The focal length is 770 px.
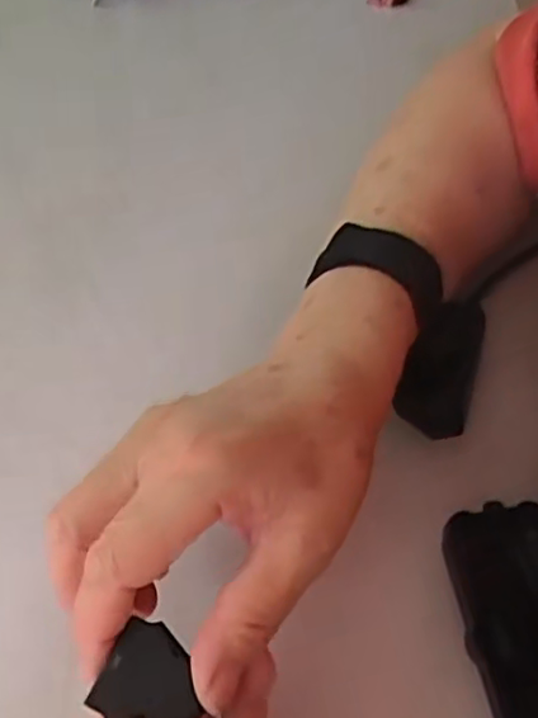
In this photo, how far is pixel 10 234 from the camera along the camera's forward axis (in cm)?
45.0

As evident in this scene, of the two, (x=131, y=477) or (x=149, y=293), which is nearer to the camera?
(x=131, y=477)

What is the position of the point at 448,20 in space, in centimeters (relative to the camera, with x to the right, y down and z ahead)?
(13.2, -25.1, 58.5)

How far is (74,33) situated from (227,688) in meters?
0.469

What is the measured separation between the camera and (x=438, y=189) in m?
0.370

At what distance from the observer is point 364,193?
379 millimetres

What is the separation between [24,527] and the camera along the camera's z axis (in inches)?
14.11

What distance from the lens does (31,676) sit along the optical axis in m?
0.326

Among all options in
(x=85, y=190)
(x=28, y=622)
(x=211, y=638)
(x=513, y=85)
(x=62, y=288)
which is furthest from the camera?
(x=85, y=190)

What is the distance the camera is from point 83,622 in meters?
0.263

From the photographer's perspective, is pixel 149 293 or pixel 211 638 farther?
pixel 149 293

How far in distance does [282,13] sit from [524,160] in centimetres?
27.1

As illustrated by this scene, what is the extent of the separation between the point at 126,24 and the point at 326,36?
14.8 centimetres

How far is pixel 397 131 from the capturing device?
1.299 feet

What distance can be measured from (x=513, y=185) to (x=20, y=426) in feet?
0.921

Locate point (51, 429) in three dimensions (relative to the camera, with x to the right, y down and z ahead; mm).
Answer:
(-112, 36, 386)

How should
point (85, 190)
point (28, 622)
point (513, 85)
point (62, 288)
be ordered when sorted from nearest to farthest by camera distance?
point (28, 622) < point (513, 85) < point (62, 288) < point (85, 190)

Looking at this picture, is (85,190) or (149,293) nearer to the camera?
(149,293)

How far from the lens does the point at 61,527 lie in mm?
272

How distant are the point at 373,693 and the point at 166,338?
8.14 inches

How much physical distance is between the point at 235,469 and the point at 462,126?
0.218 metres

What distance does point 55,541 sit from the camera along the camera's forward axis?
27.4cm

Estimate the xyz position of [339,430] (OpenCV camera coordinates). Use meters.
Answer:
(0.026, 0.027, 0.290)
